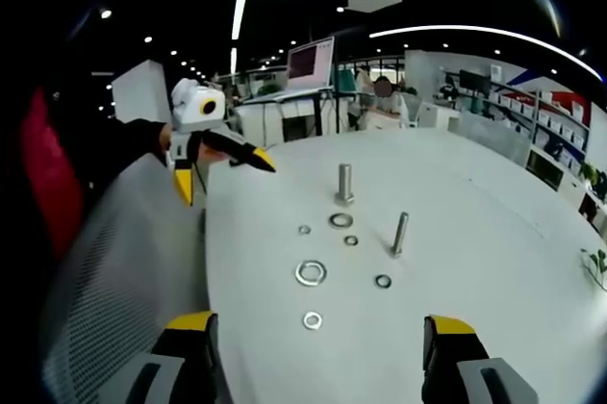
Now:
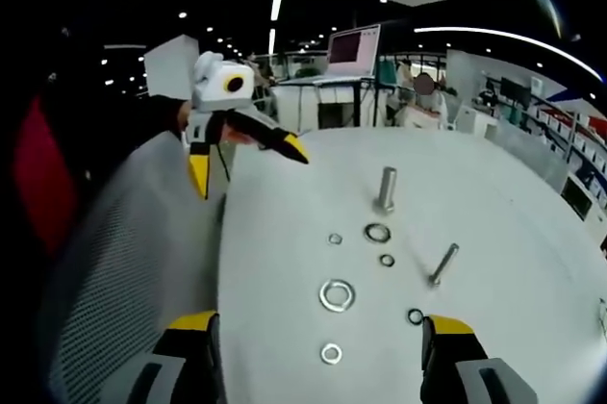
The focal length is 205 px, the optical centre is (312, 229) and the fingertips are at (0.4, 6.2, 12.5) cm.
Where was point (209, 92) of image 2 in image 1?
[187, 115]
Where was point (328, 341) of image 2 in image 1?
[308, 311]
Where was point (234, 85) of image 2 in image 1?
[208, 107]
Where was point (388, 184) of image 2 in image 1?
[344, 178]
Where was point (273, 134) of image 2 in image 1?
[244, 148]
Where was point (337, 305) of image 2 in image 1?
[312, 280]
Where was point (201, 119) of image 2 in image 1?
[182, 139]
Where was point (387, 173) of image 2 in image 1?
[342, 169]
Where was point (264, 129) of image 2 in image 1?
[235, 145]
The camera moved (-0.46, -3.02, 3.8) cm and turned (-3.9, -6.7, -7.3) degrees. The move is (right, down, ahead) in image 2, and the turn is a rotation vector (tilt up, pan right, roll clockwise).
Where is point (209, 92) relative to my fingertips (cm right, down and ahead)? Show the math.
In image 1: (187, 115)
Lens distortion: too large to triangulate
Depth ≈ 17.1 cm
Right of the camera ≈ -11.6 cm
Down from the camera ≈ -15.4 cm
From the fingertips = (right, down, depth) - fingertips = (-11.6, -15.4, 17.1) - (0.4, 6.2, 12.5) = (-12.0, -21.6, 4.6) cm
Is that point where the fingertips would close? no
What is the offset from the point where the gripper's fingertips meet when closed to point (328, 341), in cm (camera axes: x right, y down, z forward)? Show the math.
In image 1: (308, 311)
Lens distortion: too large to triangulate
Depth ≈ 15.9 cm
Right of the camera ≈ 1.4 cm
Down from the camera ≈ 9.9 cm
From the fingertips = (right, down, depth) - fingertips = (1.4, 9.9, 15.9) - (0.4, 6.2, 12.5) = (1.0, 3.7, 3.4) cm
Is that point where the fingertips would close? no
